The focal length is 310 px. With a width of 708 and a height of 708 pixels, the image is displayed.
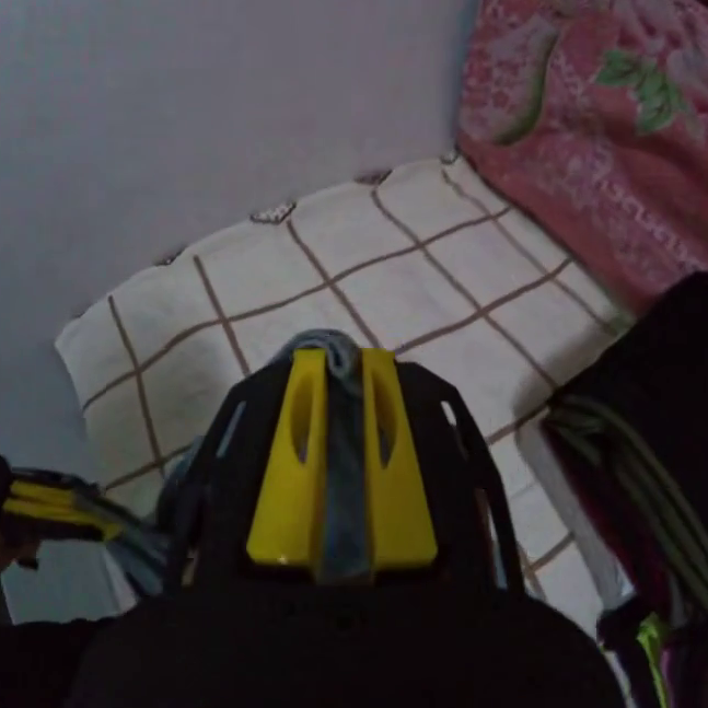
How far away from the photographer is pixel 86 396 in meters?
0.526

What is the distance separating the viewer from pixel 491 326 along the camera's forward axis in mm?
570

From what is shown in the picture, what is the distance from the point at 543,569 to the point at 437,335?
0.444 metres

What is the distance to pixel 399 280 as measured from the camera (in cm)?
62.3

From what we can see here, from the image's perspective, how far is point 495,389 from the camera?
1.665 ft

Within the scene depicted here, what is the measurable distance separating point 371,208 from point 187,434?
640 millimetres

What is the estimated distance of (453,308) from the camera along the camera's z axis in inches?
23.30

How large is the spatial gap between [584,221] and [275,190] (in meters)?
0.672

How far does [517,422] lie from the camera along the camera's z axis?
1.553 ft

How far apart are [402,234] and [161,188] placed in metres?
0.530

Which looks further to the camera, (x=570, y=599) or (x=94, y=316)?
(x=94, y=316)

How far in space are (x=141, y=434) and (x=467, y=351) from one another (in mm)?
635

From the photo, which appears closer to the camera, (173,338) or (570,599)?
(570,599)

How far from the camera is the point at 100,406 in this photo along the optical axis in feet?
1.690

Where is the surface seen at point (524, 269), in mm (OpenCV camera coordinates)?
(388, -201, 636)

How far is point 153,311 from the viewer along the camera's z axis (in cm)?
59.8

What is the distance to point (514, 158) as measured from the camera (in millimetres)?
570

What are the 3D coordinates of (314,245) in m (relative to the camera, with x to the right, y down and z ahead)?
(-0.085, -0.241, 0.661)

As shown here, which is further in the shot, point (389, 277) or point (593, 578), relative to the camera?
point (389, 277)

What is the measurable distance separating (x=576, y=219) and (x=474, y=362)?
0.386 metres

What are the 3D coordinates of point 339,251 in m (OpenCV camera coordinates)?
(-0.030, -0.224, 0.655)
